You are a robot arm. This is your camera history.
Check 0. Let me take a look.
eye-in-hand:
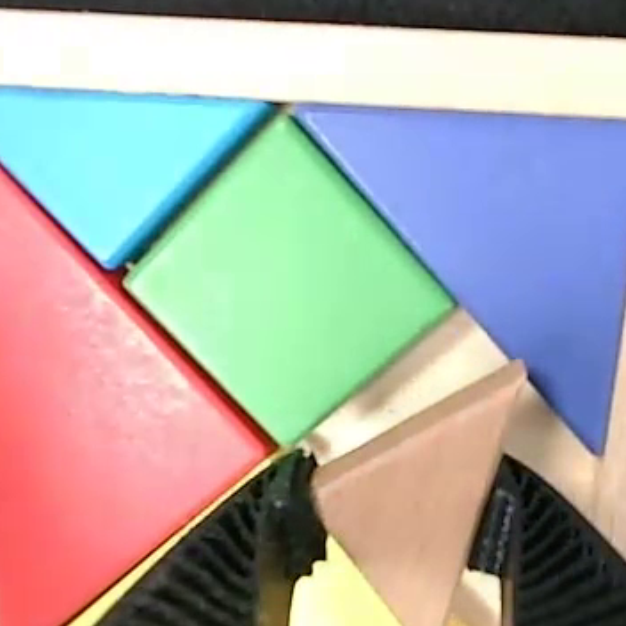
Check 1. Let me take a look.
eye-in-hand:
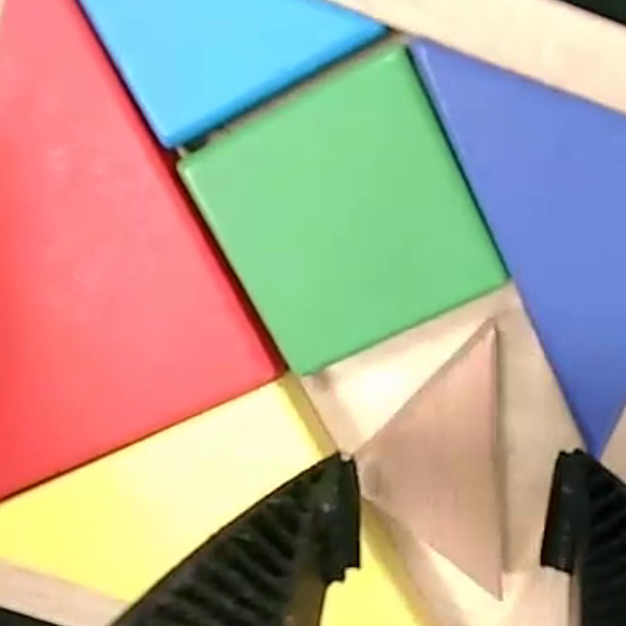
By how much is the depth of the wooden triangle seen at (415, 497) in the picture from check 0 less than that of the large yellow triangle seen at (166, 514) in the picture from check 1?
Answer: 0.9 in
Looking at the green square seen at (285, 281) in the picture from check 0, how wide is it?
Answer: 1.4 in
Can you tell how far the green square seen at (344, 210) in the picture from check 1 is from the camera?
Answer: 4.5 in
